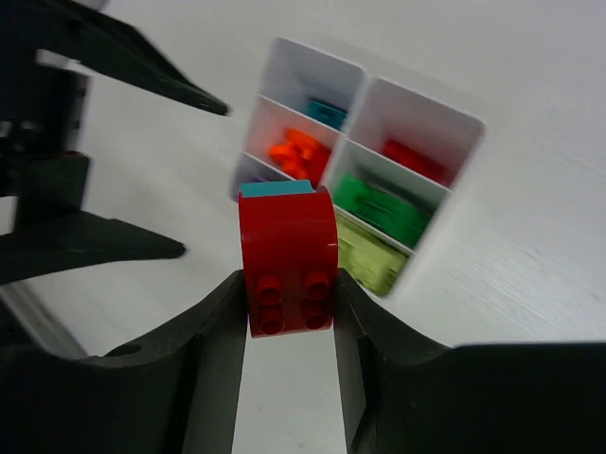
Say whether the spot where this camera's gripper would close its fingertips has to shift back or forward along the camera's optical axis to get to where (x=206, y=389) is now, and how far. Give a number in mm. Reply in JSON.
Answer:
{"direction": "back", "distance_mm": 67}

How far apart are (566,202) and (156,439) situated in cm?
39.0

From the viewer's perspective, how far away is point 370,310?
0.325 feet

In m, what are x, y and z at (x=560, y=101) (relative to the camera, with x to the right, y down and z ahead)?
(0.246, -0.124, 0.357)

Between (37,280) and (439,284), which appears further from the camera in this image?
(37,280)

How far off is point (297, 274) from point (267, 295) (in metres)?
0.013

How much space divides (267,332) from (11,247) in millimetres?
144

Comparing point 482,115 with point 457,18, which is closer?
point 482,115

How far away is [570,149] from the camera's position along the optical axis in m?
0.347

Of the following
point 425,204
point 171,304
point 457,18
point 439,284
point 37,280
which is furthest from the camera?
point 37,280

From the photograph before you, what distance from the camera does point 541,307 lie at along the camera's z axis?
33.3cm

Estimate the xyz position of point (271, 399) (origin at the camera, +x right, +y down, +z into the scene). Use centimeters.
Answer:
(-3.6, 18.2, 39.8)

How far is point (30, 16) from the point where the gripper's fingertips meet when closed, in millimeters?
150

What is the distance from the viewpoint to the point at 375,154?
29.2 cm

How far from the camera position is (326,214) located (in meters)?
0.131

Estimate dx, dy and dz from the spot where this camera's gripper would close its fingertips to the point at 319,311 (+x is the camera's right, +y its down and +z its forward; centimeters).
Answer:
(1.1, 1.1, -1.1)

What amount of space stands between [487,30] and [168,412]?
0.463m

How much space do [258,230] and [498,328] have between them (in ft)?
0.996

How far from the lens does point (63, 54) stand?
0.534 feet

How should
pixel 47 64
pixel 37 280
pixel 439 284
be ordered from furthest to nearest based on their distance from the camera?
pixel 37 280
pixel 439 284
pixel 47 64

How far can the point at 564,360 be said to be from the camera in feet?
0.109

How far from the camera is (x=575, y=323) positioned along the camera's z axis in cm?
32.2

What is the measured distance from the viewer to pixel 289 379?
39.6cm

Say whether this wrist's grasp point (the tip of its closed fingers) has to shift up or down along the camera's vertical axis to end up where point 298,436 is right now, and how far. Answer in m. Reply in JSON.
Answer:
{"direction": "down", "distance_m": 0.194}

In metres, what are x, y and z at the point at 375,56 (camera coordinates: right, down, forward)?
(0.081, -0.200, 0.429)

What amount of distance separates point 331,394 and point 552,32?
42.7cm

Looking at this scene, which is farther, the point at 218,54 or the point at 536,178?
the point at 218,54
